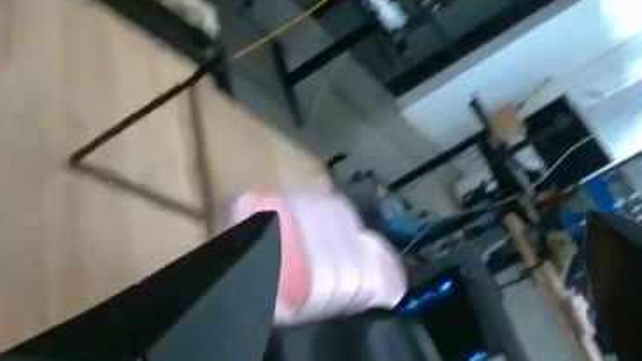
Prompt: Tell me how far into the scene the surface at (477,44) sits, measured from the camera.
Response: about 5.425 metres

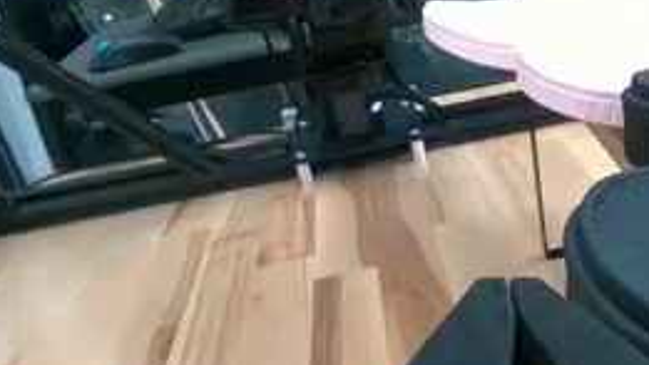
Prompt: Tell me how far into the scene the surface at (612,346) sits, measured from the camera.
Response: about 0.079 metres

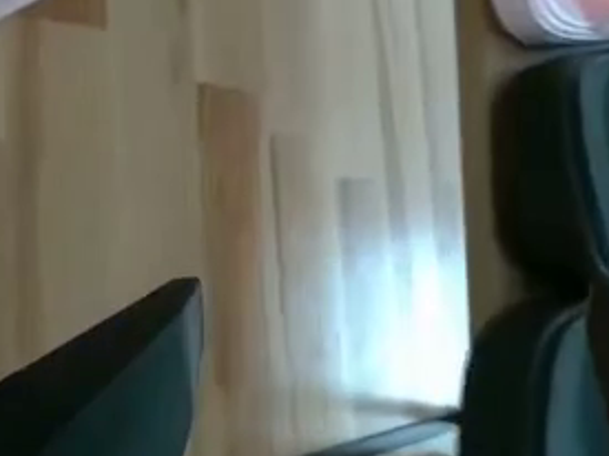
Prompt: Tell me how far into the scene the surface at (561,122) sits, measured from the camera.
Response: about 0.224 metres

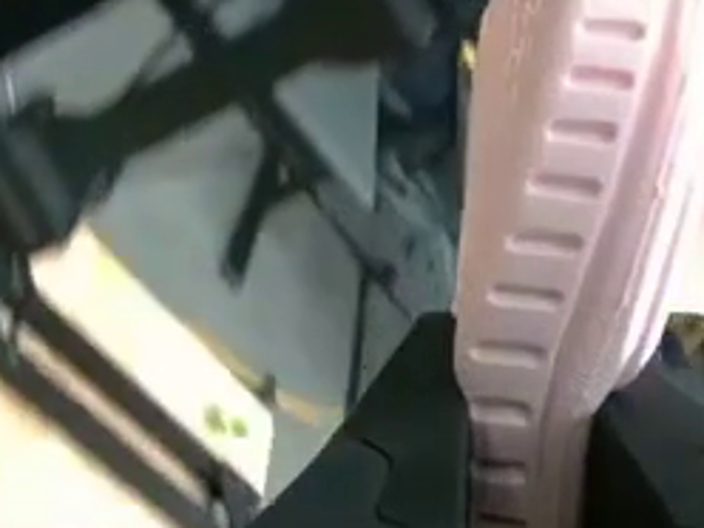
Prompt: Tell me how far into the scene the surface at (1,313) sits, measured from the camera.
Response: about 0.689 metres

